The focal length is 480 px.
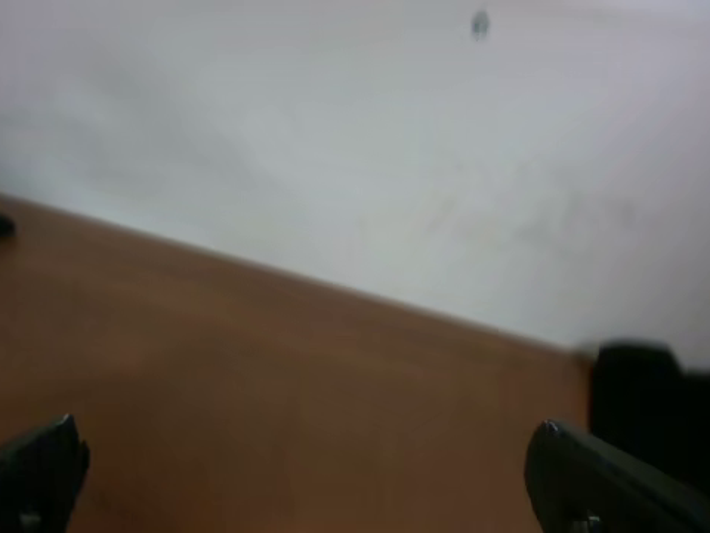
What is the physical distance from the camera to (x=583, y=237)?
0.56 metres

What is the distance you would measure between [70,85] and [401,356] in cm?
53.5

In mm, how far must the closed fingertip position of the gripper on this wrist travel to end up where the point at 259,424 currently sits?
345

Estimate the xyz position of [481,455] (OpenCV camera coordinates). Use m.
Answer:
(0.112, 0.169, 0.443)

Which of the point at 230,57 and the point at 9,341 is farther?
the point at 230,57

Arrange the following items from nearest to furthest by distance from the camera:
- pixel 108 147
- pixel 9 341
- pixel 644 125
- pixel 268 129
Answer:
pixel 9 341 < pixel 644 125 < pixel 268 129 < pixel 108 147

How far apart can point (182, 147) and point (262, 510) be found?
1.446 feet

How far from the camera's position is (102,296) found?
1.695 ft

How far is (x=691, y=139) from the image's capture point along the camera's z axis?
50.2 cm

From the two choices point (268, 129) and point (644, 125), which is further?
point (268, 129)

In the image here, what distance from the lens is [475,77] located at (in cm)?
50.5

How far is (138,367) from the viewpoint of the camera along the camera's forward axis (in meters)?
0.44

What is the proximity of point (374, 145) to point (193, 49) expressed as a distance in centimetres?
23.8

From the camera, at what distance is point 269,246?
0.64 meters

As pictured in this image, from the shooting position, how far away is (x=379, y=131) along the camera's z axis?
1.789 ft

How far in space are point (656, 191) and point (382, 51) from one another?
319 mm

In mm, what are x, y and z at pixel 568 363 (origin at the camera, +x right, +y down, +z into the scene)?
(253, 116, 600)

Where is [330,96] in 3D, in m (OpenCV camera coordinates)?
(-0.029, -0.189, 0.536)

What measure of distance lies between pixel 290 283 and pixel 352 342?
0.13 metres

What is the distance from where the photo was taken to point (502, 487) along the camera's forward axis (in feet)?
1.37

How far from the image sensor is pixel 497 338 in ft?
2.02

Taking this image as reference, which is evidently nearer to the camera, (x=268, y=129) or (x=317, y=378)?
(x=317, y=378)

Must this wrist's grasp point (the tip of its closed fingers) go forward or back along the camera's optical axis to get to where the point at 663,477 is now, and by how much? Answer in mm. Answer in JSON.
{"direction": "back", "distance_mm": 22}

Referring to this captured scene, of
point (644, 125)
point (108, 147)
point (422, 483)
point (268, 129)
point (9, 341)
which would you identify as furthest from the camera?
point (108, 147)

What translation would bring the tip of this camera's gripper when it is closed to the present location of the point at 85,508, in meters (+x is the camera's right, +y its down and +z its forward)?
(-0.179, 0.135, 0.222)

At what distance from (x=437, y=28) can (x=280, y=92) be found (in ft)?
0.59

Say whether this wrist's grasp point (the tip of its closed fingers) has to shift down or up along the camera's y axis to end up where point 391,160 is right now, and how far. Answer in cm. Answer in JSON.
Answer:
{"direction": "up", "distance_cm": 15.6}
